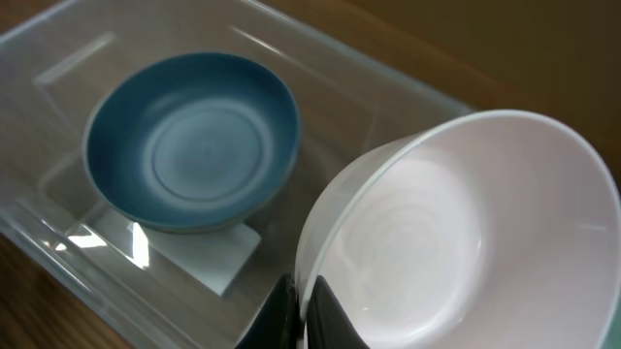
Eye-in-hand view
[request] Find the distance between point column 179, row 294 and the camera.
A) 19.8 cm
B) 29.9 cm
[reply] B)
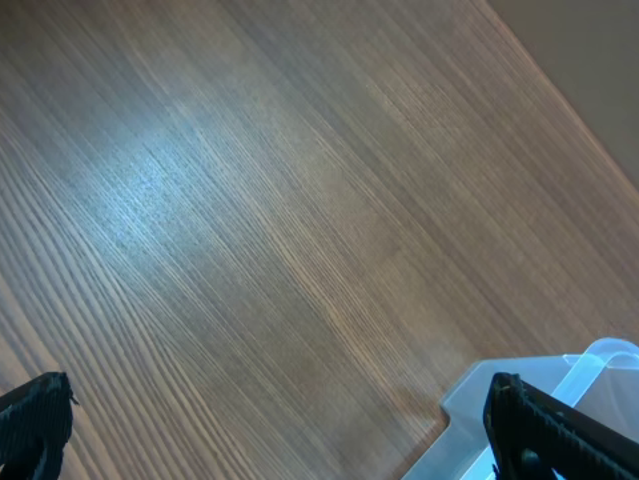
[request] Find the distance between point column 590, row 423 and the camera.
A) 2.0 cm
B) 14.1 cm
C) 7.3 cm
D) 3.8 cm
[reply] C)
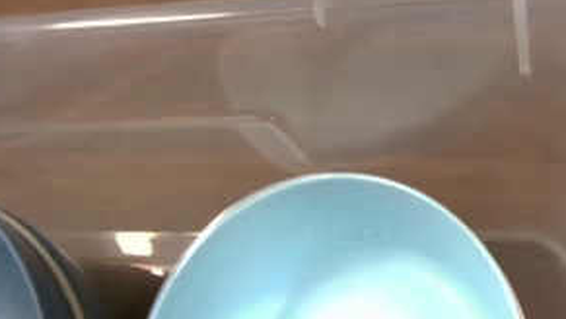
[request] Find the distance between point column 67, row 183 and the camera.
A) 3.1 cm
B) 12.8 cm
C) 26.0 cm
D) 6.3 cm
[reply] C)
